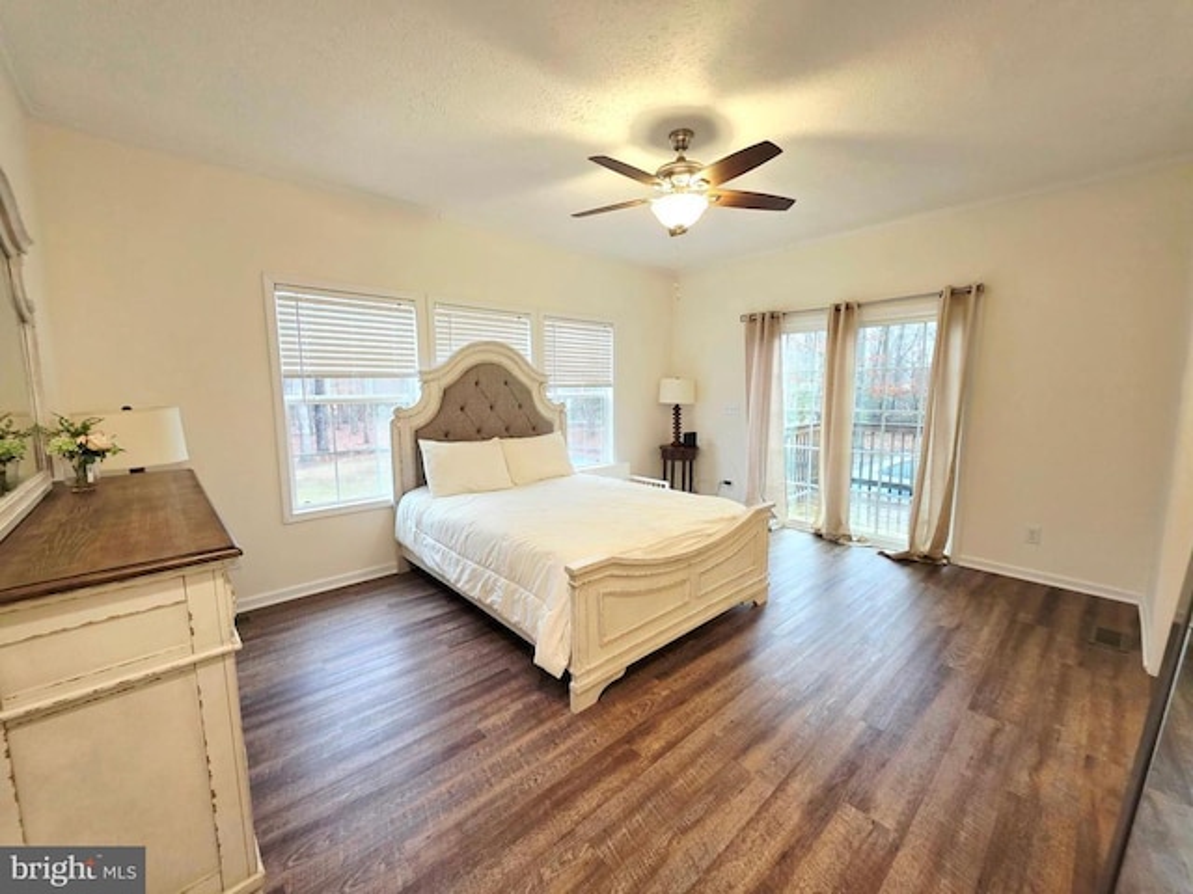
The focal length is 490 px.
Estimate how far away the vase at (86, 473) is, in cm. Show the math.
Edges: (84, 457), (84, 493)
True size ≈ 14.0 cm
Apparent size = 493 − 457 = 36 px
Distance from the camera = focal length × true size / apparent size = 490 × 14.0 / 36 = 190.6 cm
